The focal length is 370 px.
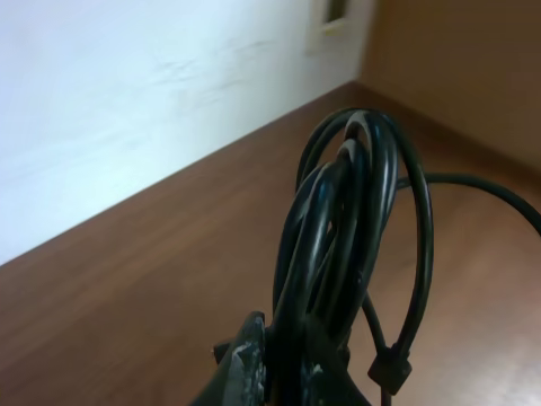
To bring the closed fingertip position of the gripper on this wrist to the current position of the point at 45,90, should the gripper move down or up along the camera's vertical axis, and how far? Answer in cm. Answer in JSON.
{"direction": "up", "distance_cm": 16.8}

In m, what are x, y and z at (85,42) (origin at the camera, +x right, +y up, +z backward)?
(-0.223, 0.194, -0.452)

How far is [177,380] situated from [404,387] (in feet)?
0.910

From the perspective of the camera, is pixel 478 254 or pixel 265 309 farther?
pixel 478 254

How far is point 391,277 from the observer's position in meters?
0.558

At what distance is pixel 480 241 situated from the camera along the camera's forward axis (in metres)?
0.619

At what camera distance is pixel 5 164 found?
1.516 ft

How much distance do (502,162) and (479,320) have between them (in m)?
0.432

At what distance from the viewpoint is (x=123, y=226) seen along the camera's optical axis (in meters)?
0.594

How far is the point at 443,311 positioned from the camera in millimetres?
522

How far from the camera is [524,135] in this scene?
76.4 cm

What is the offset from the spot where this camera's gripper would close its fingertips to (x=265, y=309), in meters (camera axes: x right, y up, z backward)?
(-0.011, -0.114, -0.414)

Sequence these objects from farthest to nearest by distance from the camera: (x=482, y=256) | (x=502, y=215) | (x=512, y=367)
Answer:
(x=502, y=215)
(x=482, y=256)
(x=512, y=367)

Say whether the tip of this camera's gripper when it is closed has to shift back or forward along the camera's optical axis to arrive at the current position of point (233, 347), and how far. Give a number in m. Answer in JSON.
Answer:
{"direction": "back", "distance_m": 0.022}

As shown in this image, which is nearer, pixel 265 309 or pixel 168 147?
pixel 265 309

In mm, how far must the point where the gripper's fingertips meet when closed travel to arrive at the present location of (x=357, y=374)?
416

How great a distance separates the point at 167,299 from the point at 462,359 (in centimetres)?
40.9

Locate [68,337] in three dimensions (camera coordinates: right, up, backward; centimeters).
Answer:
(-25.2, -16.8, -46.8)

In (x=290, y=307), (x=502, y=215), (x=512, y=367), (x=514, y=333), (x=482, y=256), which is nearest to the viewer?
(x=290, y=307)

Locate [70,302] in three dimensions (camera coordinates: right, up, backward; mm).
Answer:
(-266, -133, -500)

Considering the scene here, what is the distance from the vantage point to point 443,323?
509mm

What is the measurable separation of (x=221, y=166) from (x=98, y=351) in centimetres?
37.6

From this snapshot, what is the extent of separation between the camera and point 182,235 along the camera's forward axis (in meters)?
0.591

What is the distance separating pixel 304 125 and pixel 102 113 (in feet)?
1.451

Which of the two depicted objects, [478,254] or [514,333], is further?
[478,254]

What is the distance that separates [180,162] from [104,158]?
0.151m

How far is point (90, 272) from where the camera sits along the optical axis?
53.4cm
